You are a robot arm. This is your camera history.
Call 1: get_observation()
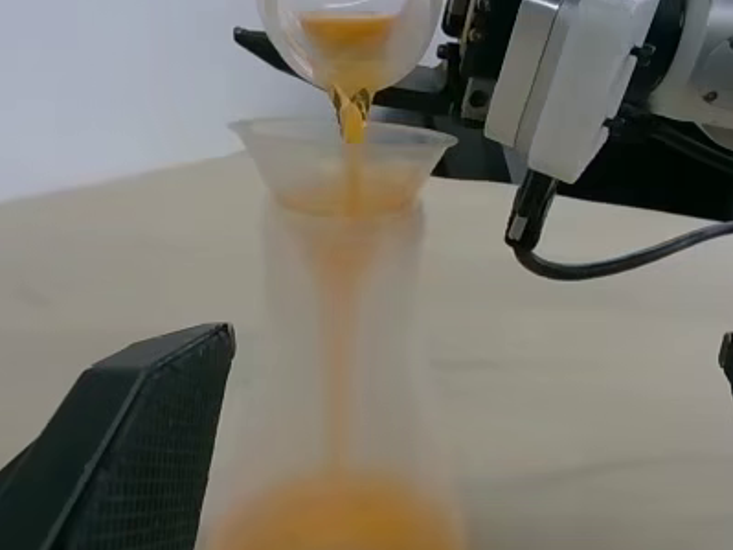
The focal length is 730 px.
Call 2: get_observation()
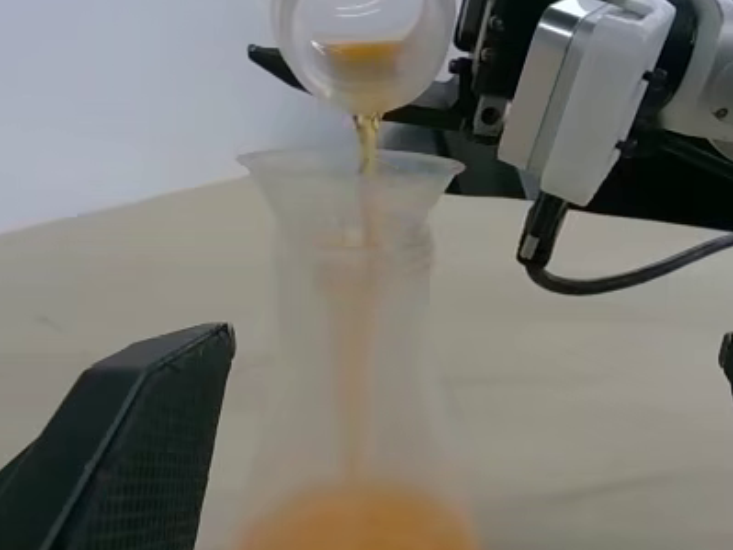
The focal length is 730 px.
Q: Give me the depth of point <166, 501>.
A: 0.076 m.
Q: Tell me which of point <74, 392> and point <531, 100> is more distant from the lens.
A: Point <531, 100>.
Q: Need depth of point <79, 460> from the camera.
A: 0.064 m.
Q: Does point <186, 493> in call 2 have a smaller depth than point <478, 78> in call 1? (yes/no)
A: Yes.
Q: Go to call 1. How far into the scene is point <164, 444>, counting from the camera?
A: 0.076 m.
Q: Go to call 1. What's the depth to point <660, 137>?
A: 0.260 m.
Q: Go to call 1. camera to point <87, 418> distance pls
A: 0.069 m.
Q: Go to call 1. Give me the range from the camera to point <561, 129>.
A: 0.188 m.
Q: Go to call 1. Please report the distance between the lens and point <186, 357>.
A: 0.085 m.
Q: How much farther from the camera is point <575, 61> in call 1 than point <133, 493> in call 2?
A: 0.108 m.
